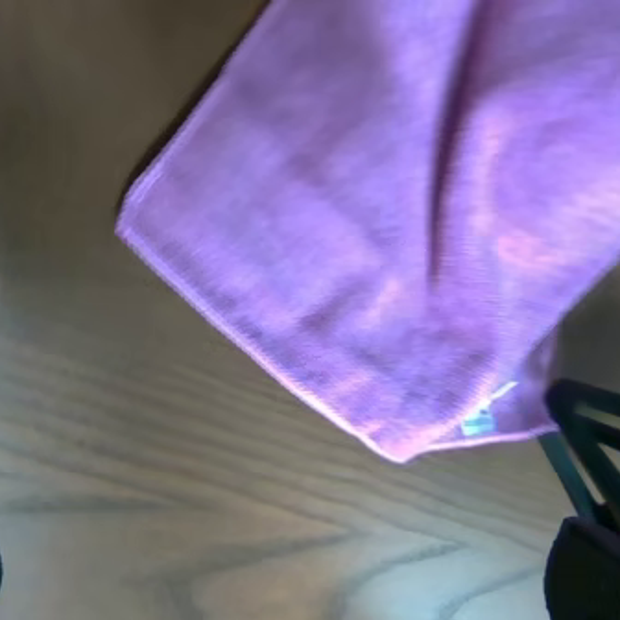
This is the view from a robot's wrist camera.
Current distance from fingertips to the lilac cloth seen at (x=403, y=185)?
The gap is 20.1 centimetres.
